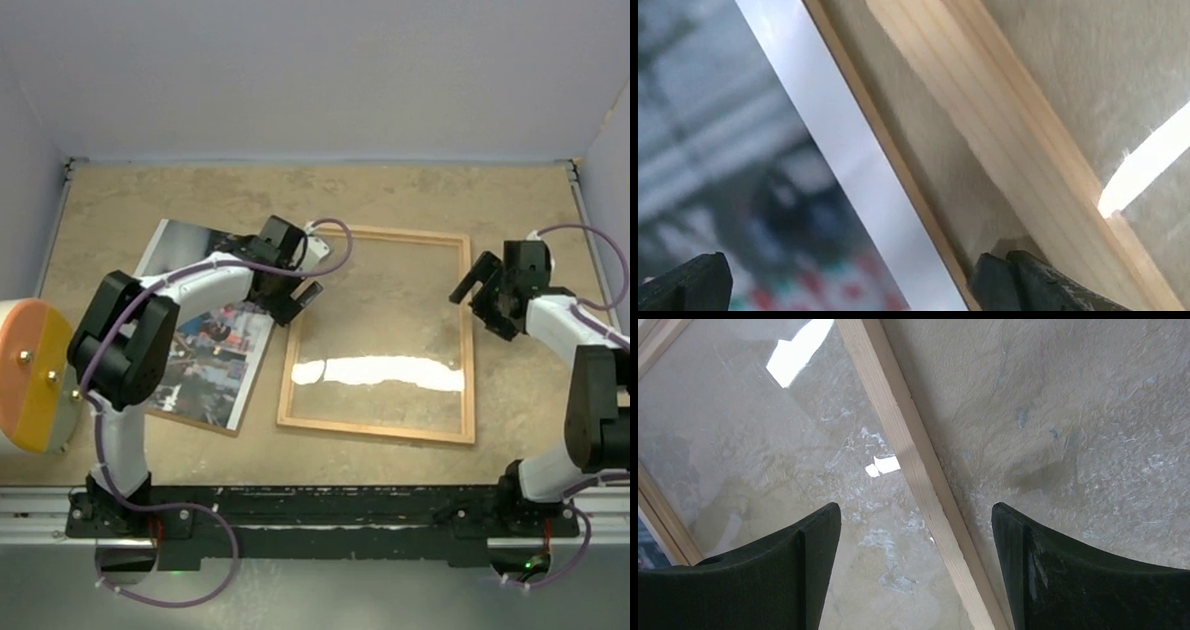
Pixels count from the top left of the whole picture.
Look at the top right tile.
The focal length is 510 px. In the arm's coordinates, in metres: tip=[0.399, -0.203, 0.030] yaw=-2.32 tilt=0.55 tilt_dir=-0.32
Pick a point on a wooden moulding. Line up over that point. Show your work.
Wooden moulding: pixel (974, 88)
Where the gripper would land: (871, 249)
Gap right in the image ~ 0.029 m
Gap up in the image ~ 0.050 m
Image right, in the arm's axes = (cos(yaw), sin(yaw)) = (cos(-2.32), sin(-2.32)) = (-0.681, -0.732)
Image up, in the arm's axes = (-sin(yaw), cos(yaw)) = (0.732, -0.681)
Move = gap right * image right + gap up * image up = 0.029 * (-0.681, -0.732) + 0.050 * (0.732, -0.681) = (0.017, -0.055) m
Target = tip + move = (0.399, -0.203) + (0.017, -0.055) = (0.416, -0.258) m
Distance to move = sqrt(0.017**2 + (-0.055)**2) = 0.058 m
Already lined up (within 0.02 m)? 0.058 >= 0.02, so no
